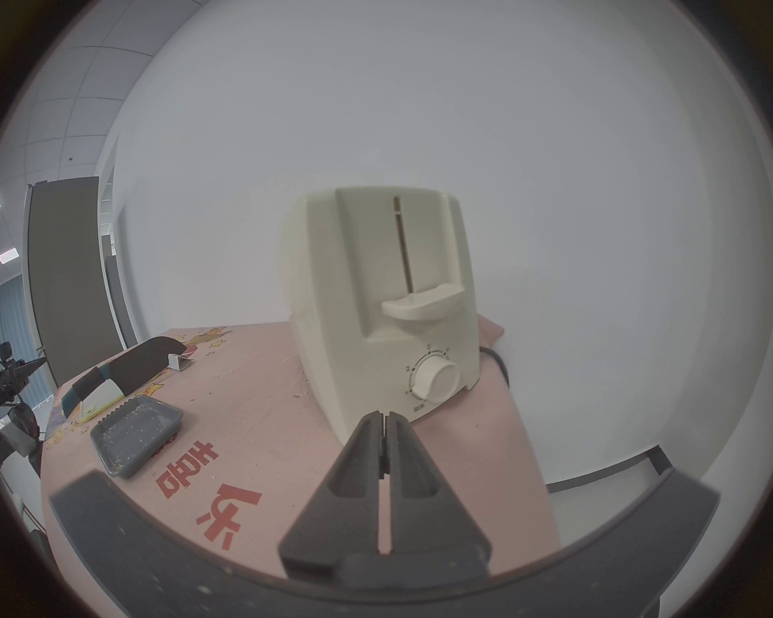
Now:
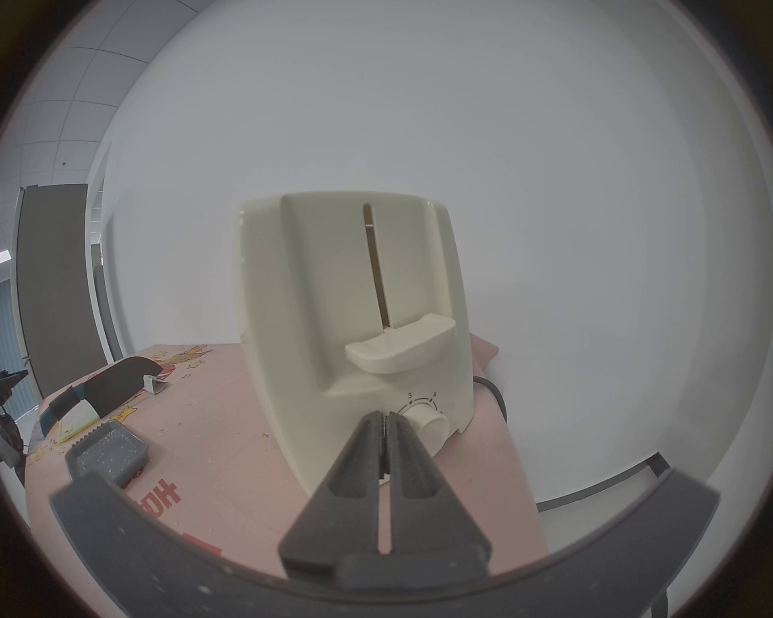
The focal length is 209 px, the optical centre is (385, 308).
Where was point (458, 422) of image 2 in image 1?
[466, 378]
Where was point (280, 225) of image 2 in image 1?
[335, 212]
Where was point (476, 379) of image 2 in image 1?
[482, 349]
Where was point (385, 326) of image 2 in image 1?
[410, 291]
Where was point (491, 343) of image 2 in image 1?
[498, 324]
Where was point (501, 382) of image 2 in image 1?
[506, 359]
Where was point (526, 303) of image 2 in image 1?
[532, 287]
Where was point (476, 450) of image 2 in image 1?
[481, 405]
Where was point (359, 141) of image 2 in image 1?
[375, 132]
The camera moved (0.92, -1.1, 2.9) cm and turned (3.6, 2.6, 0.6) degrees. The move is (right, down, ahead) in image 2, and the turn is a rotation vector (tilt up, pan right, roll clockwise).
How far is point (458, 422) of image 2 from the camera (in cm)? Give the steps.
Same point in image 1: (466, 378)
Lens distortion: too large to triangulate
Depth ≈ 13.0 cm
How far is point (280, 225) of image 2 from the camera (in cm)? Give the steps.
Same point in image 1: (335, 212)
Lens distortion: too large to triangulate
Depth ≈ 6.8 cm
